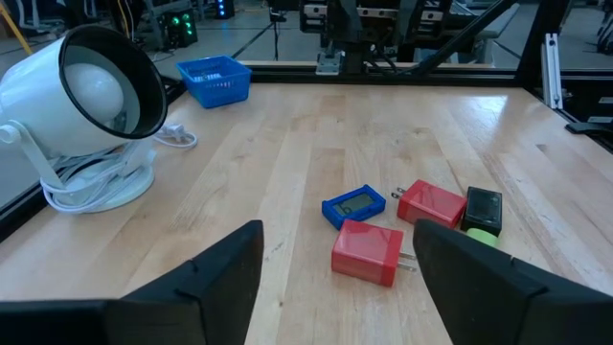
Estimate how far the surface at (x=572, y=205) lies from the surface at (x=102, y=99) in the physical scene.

49.9 cm.

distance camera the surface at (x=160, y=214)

34.3 cm.

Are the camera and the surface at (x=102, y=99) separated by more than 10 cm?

Yes.

